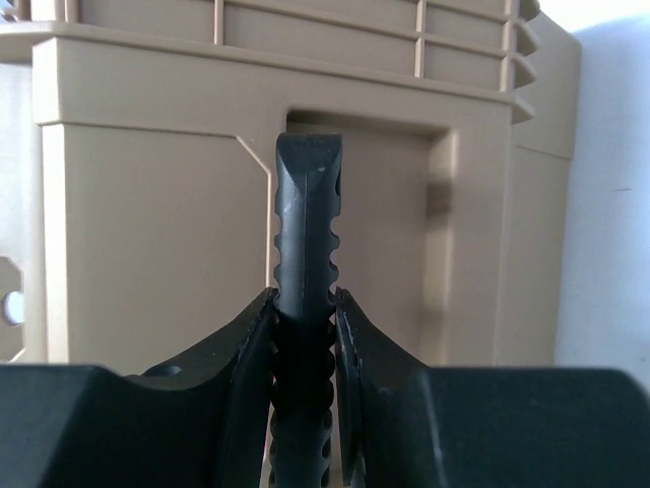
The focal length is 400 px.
depth of the spot at (x=71, y=303)
1: 5.7 in
2: 8.4 in
Answer:
1
Determine the distance from the spot at (x=536, y=85) to the spot at (x=71, y=303).
1: 13.6 in
2: 27.9 in
Answer:
1
For this image, is the camera closer to the spot at (x=544, y=36) or not, when compared with the spot at (x=449, y=230)?
1: Yes
2: No
Answer:
2
